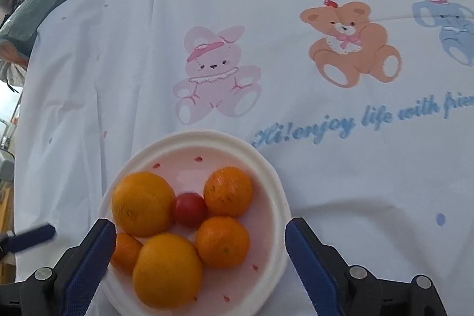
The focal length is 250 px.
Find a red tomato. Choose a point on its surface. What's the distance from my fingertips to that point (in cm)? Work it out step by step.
Where the fingertips would meet: at (202, 224), depth ≈ 12.9 cm
Red tomato: at (190, 210), depth ≈ 21.2 cm
Ahead = object depth - fingertip depth = 21.2 - 12.9 = 8.3 cm
Right of the fingertips ≈ -0.9 cm
Down from the fingertips ≈ 1.1 cm
Straight-line distance = √(ahead² + right² + down²) = √(8.3² + (-0.9)² + 1.1²) = 8.4 cm
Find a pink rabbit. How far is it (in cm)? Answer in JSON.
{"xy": [227, 87], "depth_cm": 28.0}
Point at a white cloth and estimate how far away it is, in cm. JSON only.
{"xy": [385, 191], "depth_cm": 15.9}
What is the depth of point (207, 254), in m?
0.184
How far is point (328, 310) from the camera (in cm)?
6.5
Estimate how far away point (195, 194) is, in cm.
21.9
